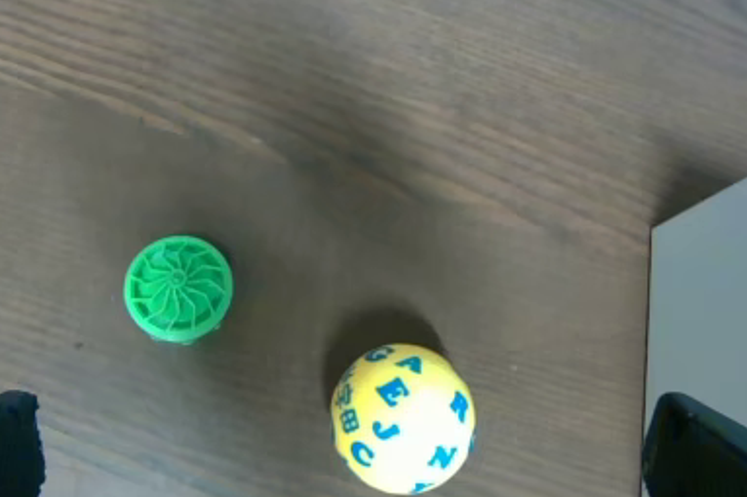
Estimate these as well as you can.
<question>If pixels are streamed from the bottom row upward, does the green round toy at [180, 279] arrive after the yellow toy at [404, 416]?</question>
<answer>yes</answer>
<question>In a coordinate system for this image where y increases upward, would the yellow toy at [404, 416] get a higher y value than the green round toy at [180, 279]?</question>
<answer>no</answer>
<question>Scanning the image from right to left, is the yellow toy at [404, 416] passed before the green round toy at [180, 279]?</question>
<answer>yes</answer>
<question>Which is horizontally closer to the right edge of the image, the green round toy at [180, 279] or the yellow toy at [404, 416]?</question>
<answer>the yellow toy</answer>
